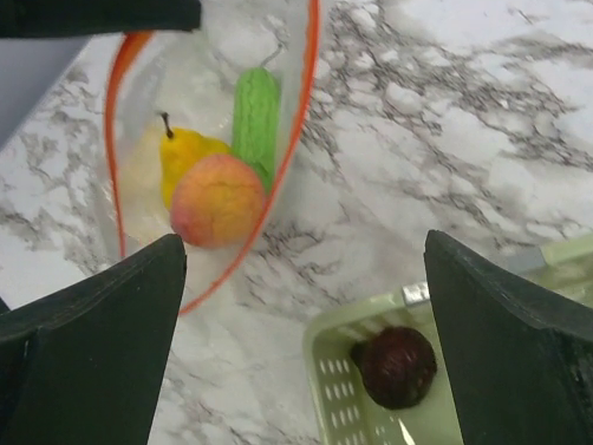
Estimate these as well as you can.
### Do you know how wide the dark purple fruit is in inches? Return JSON.
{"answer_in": 1.9}

### The basket is how far from the camera in inches? Return JSON.
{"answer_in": 11.2}

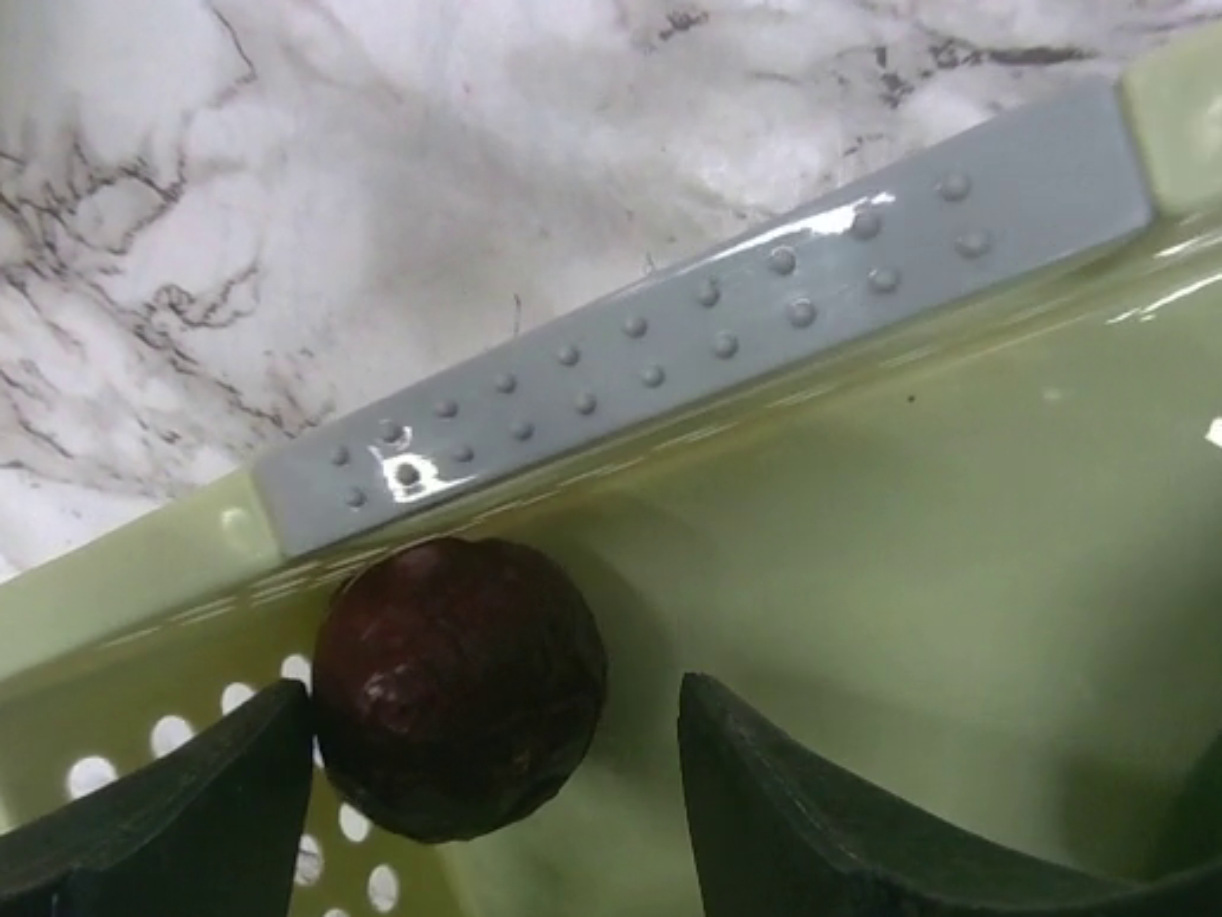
### Do you know how wide the dark purple round fruit is in inches? Return JSON.
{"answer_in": 1.7}

### The dark purple round fruit is how far from the camera in inches? Return JSON.
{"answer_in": 4.6}

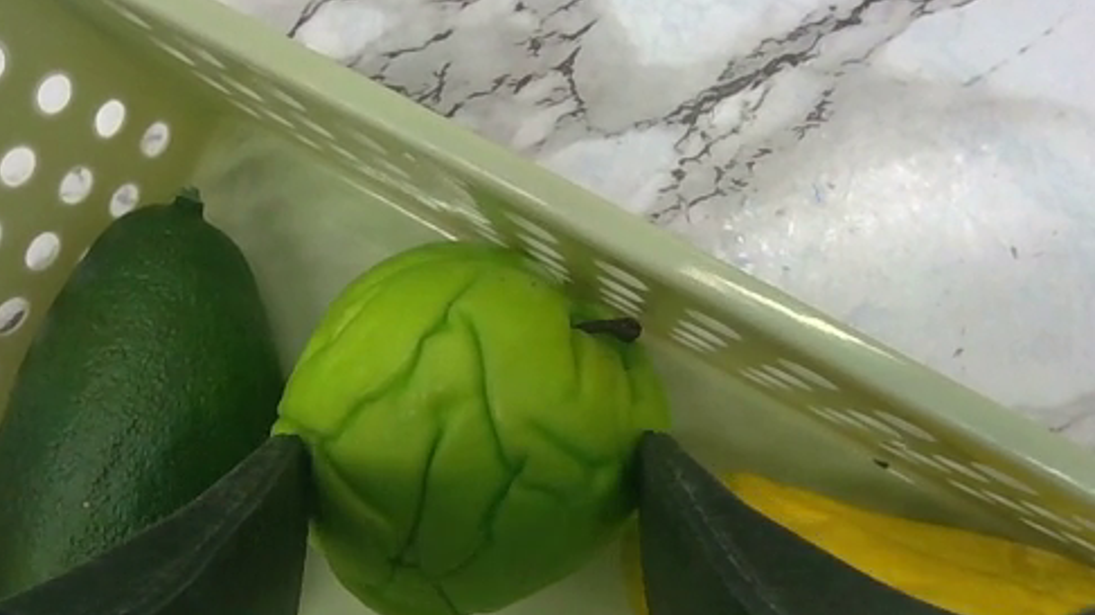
### Do you know how wide the bright green wrinkled fruit is in inches? Return JSON.
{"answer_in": 2.2}

### The dark green avocado is how far from the camera in inches? Return JSON.
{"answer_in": 6.1}

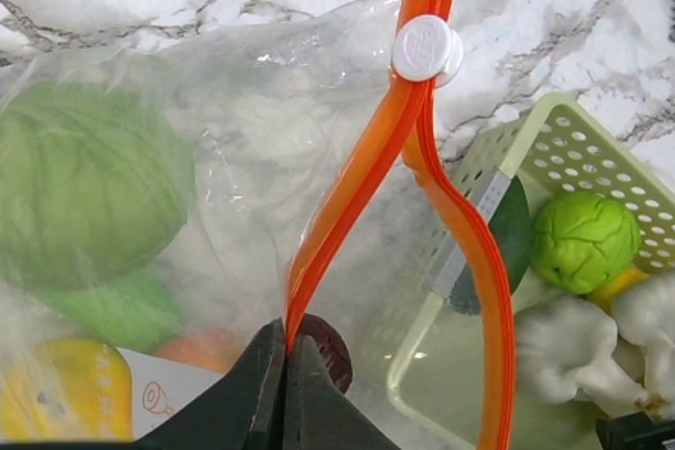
### Do you know how wide the green ball is in inches? Return JSON.
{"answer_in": 2.7}

### The cabbage is how far from the camera in inches? Return JSON.
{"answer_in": 11.6}

